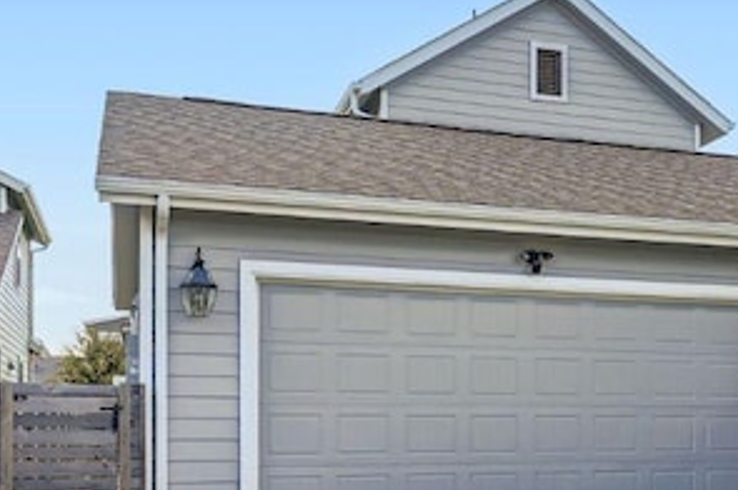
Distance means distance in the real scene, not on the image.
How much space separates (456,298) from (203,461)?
236 centimetres

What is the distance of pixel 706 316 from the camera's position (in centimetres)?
902

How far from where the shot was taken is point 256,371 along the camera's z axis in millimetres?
8087

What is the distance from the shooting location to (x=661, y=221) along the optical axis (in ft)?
28.2

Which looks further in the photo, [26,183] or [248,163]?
[26,183]

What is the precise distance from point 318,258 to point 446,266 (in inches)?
41.2

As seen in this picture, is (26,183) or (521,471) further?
(26,183)

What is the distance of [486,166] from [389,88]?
3.61 meters

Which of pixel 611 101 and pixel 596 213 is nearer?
pixel 596 213

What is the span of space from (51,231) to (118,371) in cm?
329

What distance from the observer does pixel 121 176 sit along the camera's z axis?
777 centimetres

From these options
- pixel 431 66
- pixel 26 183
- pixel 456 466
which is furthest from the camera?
pixel 26 183

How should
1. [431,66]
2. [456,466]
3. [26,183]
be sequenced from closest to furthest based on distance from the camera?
[456,466] < [431,66] < [26,183]

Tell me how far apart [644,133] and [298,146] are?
18.9 ft

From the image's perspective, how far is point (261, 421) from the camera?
26.7ft

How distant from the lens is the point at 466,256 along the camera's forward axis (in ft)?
28.2

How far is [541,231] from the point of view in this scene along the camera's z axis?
27.9ft

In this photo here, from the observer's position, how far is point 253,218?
27.0 feet

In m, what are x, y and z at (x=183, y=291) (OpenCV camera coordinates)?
(-1.35, 0.35, 7.97)

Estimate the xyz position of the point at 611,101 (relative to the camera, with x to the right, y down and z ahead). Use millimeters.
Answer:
(3178, -1892, 13407)

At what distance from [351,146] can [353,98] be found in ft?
11.6

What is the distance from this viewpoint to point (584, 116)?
13.3m

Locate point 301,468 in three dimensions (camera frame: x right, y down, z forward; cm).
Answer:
(-52, 175, 818)
